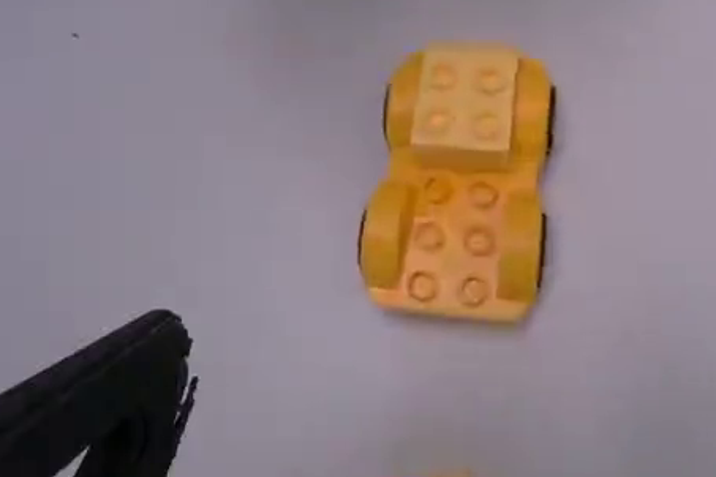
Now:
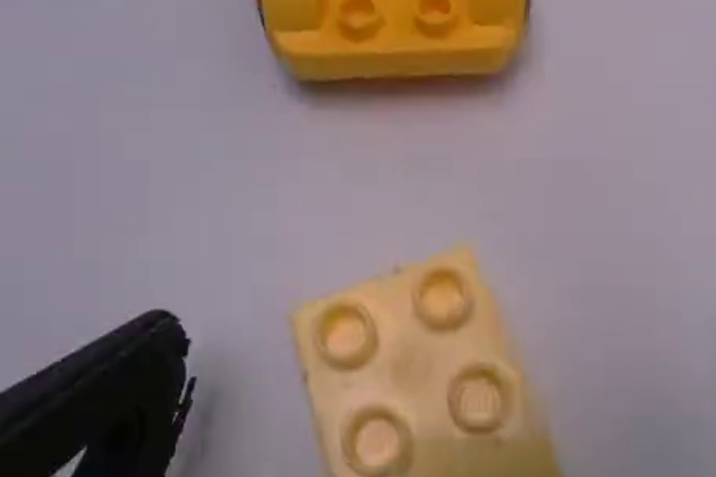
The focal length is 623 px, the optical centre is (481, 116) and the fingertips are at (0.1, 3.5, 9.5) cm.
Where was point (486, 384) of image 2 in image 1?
out of view
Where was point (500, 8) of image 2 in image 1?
[516, 290]
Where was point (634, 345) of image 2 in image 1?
out of view
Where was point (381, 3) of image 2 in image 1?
[439, 275]
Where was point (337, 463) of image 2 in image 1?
out of view
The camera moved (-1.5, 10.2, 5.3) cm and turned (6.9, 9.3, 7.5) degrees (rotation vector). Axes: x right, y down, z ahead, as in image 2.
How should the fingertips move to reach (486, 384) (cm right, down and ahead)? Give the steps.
Same point in image 1: out of view, so can't triangulate
Depth by eye ~ 9.5 cm
Right of the camera = (x - centre x) * depth / focal length = (486 - 481) * 9.5 / 623 = 0.1 cm
Down from the camera = (y - centre y) * depth / focal length = (384 - 116) * 9.5 / 623 = 4.1 cm
From the fingertips = (right, down, depth) - fingertips = (0.1, 4.1, 9.5) - (0.1, 3.5, 9.5) = (0.0, 0.6, 0.0) cm
Would the fingertips close on that exact spot? yes
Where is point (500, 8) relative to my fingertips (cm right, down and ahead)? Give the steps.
Same point in image 1: (516, 290)
Lens distortion: small
Corrected for the turn = (516, 290) rotated by (-6.9, -9.3, -7.5) degrees = (443, 375)
Disparity in y = 375 - 8 = 367 px
Pixels from centre = 375 - 116 = 259 px
Depth = (focal length * move down - pixels from centre * move ahead) / disparity = (623 * 10.2 - 259 * 5.3) / 367 = (6354.6 - 1372.7) / 367 = 4981.9 / 367 = 13.6 cm
Right of the camera = (x - centre x) * depth / focal length = (500 - 481) * 13.6 / 623 = 0.4 cm
Down from the camera = (y - centre y) * depth / focal length = (8 - 116) * 13.6 / 623 = -2.4 cm
From the fingertips = (right, down, depth) - fingertips = (0.4, -2.4, 13.6) - (0.1, 3.5, 9.5) = (0.3, -5.9, 4.1) cm
Would the fingertips close on that exact spot? no
